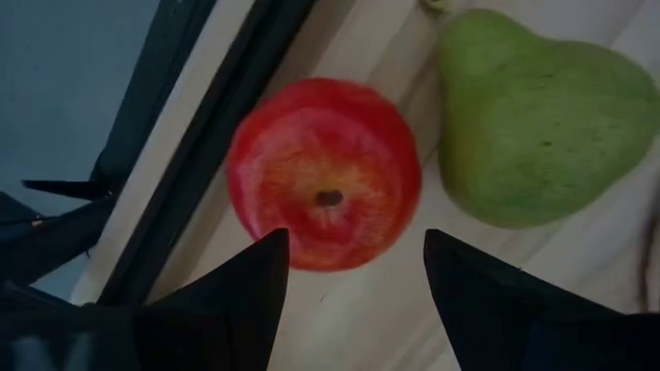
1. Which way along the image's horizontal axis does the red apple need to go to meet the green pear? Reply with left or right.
right
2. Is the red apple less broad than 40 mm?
no
